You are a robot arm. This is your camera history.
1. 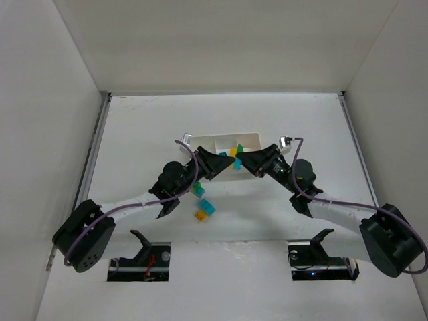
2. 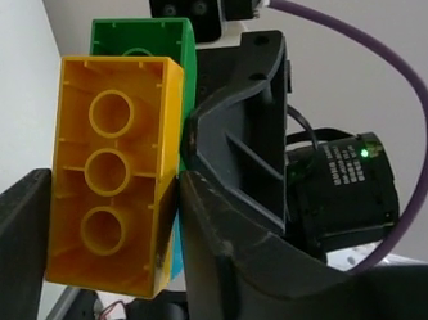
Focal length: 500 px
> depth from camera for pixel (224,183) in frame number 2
about 181 mm
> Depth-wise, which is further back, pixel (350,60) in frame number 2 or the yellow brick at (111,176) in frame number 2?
pixel (350,60) in frame number 2
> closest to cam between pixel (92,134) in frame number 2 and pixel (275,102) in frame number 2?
pixel (92,134) in frame number 2
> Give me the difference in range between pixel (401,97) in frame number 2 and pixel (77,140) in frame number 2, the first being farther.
about 588 mm
